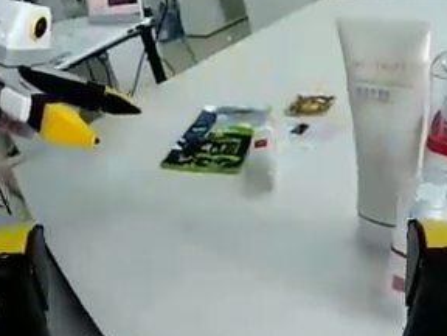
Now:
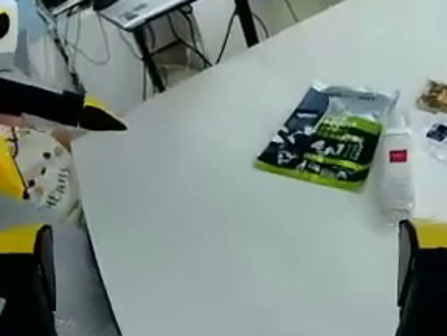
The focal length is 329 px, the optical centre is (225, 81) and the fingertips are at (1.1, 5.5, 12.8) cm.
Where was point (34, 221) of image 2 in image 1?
[20, 224]
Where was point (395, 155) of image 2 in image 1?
[257, 144]
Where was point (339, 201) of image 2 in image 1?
[221, 183]
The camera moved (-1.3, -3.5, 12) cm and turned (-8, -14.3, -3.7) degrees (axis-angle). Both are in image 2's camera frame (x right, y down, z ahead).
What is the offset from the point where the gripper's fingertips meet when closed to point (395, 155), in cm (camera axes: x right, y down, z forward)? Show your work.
Same point in image 1: (257, 144)
Lens distortion: too large to triangulate
Depth by eye ≈ 23.9 cm
Right of the camera ≈ 14.0 cm
Down from the camera ≈ 6.0 cm
From the fingertips = (right, down, depth) - fingertips = (14.0, 6.0, 23.9) - (1.1, 5.5, 12.8) = (12.9, 0.5, 11.1) cm
If I closed now, would that point be between the fingertips? no
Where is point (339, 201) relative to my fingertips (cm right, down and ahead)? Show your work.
Same point in image 1: (221, 183)
Lens distortion: too large to triangulate
Depth by eye ≈ 25.4 cm
Right of the camera ≈ 9.7 cm
Down from the camera ≈ 10.1 cm
From the fingertips = (right, down, depth) - fingertips = (9.7, 10.1, 25.4) - (1.1, 5.5, 12.8) = (8.6, 4.6, 12.6) cm
If I closed now, would that point be between the fingertips? no
